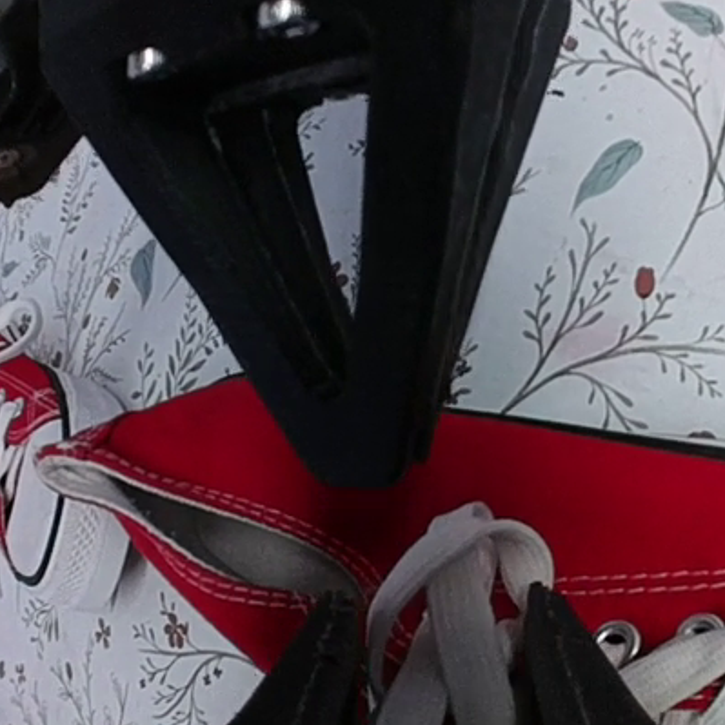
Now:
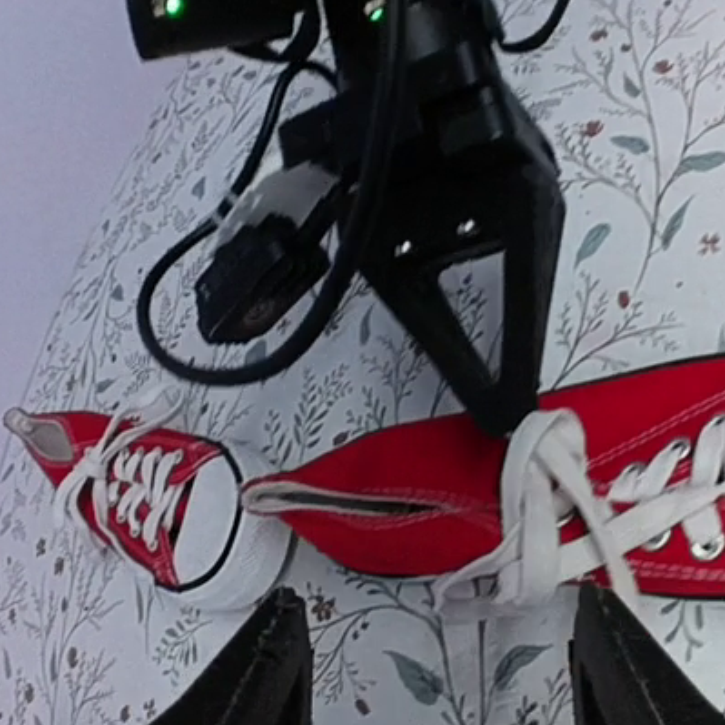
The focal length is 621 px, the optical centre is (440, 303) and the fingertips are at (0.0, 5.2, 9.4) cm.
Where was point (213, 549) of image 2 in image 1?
[36, 548]
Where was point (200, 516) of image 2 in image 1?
[26, 502]
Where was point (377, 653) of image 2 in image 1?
[228, 710]
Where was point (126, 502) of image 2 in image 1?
out of view
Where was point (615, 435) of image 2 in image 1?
[592, 552]
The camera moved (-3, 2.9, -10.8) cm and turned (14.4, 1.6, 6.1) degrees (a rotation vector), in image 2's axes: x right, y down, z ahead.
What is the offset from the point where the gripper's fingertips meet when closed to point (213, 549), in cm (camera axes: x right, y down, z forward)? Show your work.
Match in image 1: (36, 548)
Lens distortion: too large to triangulate
Depth ≈ 24.3 cm
Right of the camera ≈ -9.8 cm
Down from the camera ≈ 10.7 cm
From the fingertips = (right, down, depth) - fingertips = (-9.8, 10.7, 24.3) - (0.0, 5.2, 9.4) = (-9.8, 5.5, 14.9) cm
If I closed now, would that point be between the fingertips? no
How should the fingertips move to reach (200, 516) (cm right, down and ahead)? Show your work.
Match in image 1: (26, 502)
Lens distortion: too large to triangulate
Depth ≈ 25.6 cm
Right of the camera ≈ -10.8 cm
Down from the camera ≈ 9.7 cm
From the fingertips = (right, down, depth) - fingertips = (-10.8, 9.7, 25.6) - (0.0, 5.2, 9.4) = (-10.8, 4.5, 16.2) cm
If I closed now, would that point be between the fingertips? no
